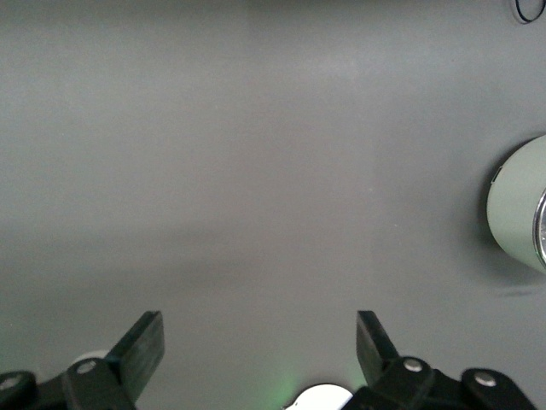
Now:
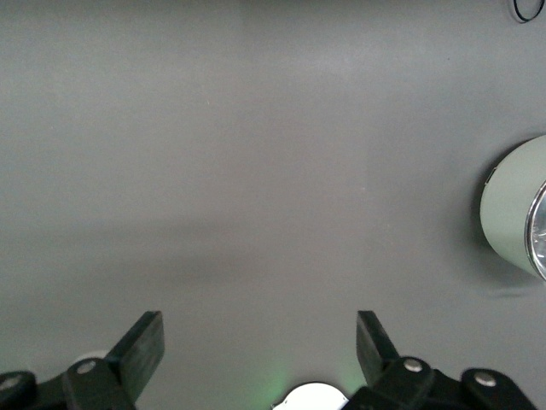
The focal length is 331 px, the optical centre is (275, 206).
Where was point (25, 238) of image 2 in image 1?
[36, 244]
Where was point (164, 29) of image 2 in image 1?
[172, 36]
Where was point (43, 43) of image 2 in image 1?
[54, 51]
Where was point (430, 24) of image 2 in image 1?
[434, 26]
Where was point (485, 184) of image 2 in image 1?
[492, 183]
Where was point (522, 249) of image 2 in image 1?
[530, 247]
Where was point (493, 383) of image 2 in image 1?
on the gripper
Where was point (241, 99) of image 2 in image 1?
[248, 103]
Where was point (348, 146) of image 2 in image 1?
[355, 148]
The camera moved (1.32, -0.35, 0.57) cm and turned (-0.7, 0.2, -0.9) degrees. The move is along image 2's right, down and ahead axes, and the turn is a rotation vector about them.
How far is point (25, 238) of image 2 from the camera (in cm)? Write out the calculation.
In image 1: (36, 244)
Lens distortion: small
With the camera's turn undone = (36, 244) rotated by (0.7, -0.2, 0.9) degrees = (34, 236)
Parallax in x = 34 − 25 = 9 px, too small to triangulate
Estimated depth ≈ 61.9 cm
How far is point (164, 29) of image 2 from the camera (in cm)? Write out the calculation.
In image 1: (172, 36)
Lens distortion: small
With the camera's turn undone = (172, 36) rotated by (0.7, -0.2, 0.9) degrees = (173, 29)
Parallax in x = 173 − 164 = 9 px, too small to triangulate
Estimated depth ≈ 52.6 cm
